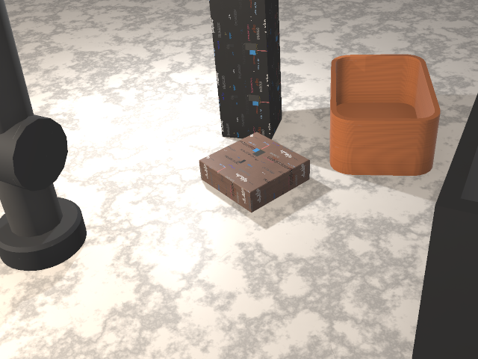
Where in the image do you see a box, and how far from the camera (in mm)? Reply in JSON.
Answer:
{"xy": [255, 170], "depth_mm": 743}

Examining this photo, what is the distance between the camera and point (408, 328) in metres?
0.561

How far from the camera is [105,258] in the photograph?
0.673 meters

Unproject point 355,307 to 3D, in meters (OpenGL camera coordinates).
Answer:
(0.116, -0.127, -0.587)

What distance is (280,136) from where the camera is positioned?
86.9 cm

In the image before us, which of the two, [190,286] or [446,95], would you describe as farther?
[446,95]

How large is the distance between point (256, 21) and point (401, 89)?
0.279 m

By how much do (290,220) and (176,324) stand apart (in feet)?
0.651

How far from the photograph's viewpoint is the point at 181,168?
2.676 ft

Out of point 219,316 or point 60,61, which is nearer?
point 219,316

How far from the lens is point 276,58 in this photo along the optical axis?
32.84 inches

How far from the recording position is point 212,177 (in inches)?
30.06

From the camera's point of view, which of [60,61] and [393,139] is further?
[60,61]

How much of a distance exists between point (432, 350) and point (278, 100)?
51.1 cm

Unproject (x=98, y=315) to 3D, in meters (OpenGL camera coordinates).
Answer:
(-0.143, -0.139, -0.601)

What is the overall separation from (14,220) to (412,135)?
0.479 meters

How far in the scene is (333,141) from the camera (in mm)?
768

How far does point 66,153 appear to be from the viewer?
2.104 ft
